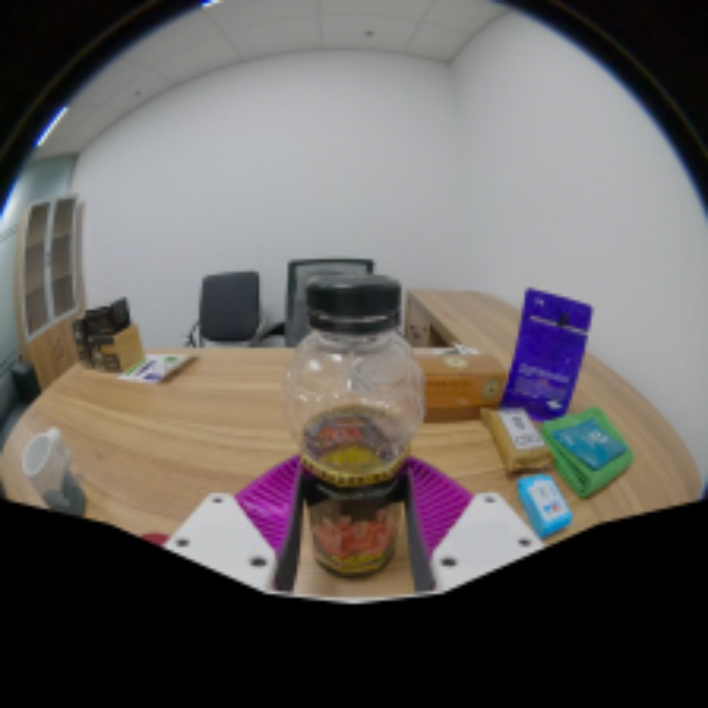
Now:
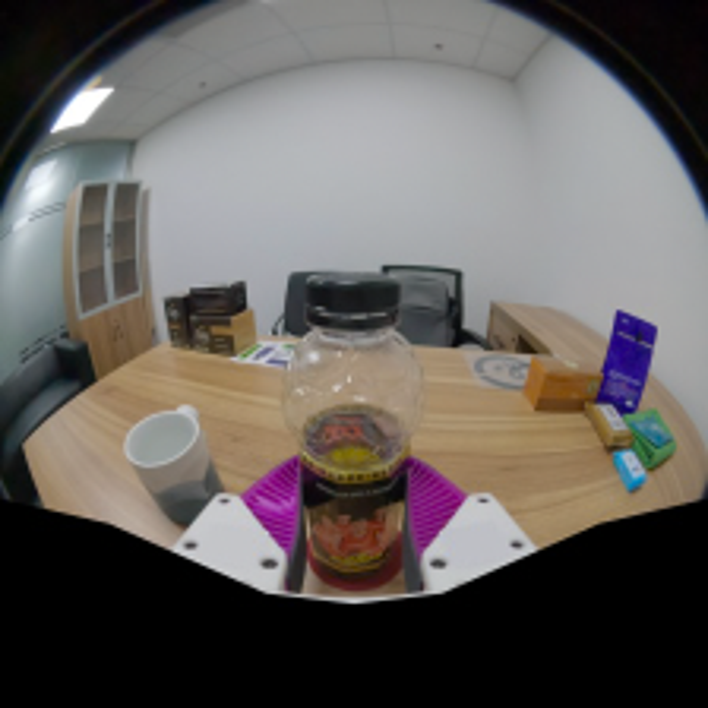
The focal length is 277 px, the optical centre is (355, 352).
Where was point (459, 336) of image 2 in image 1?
hidden
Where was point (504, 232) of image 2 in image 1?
[425, 217]
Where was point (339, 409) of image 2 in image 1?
moved
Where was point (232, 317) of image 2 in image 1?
[114, 336]
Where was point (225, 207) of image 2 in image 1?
[147, 214]
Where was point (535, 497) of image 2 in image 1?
hidden
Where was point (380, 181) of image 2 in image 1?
[293, 175]
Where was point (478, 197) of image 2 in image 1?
[397, 183]
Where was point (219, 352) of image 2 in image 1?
[111, 370]
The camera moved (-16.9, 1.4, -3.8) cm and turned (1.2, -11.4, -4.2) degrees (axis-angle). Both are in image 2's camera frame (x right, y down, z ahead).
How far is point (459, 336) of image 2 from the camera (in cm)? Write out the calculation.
Match in image 1: hidden, so can't triangulate
Depth by eye ≈ 127.9 cm
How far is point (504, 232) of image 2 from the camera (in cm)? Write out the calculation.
Match in image 1: (425, 217)
Lens distortion: too large to triangulate
Depth by eye ≈ 146.2 cm
